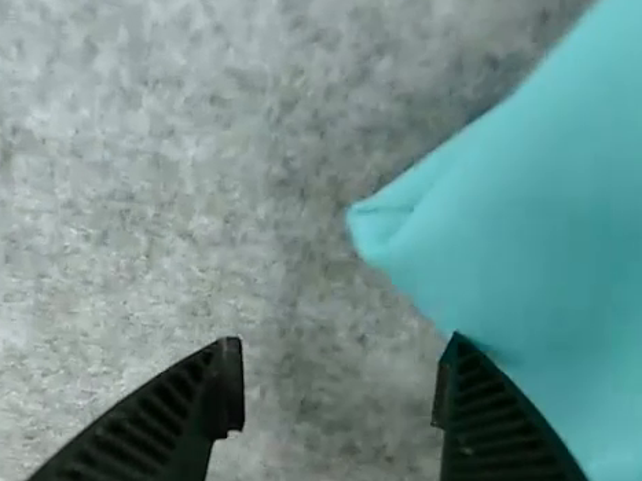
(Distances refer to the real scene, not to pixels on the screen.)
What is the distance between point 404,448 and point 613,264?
2.94 inches

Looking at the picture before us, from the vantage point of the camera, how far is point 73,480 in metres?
0.088

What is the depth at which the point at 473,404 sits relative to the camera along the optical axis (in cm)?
10.5

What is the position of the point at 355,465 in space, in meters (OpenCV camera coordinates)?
(0.010, 0.065, 0.182)

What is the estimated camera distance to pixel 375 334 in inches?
6.61

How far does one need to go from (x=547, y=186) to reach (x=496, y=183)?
0.012 m

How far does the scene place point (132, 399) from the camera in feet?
0.348

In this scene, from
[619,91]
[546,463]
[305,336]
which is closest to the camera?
[546,463]

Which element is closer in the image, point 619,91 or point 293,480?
point 619,91

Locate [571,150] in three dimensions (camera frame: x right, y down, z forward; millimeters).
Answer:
(53, -19, 139)

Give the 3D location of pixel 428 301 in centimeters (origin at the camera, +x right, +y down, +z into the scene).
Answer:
(2.5, 1.4, 14.8)

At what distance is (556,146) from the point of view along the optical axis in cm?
13.8

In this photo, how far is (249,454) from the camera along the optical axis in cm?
18.0

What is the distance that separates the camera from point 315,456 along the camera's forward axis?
0.181 metres

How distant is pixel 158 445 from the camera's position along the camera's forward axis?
0.315 feet

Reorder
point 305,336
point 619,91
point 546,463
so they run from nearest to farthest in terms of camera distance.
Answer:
point 546,463
point 619,91
point 305,336

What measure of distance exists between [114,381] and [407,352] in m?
0.081

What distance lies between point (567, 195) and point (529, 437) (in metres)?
0.065

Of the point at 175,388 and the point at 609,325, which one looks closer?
the point at 175,388

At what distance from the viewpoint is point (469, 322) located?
148mm

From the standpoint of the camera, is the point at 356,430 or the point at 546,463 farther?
the point at 356,430
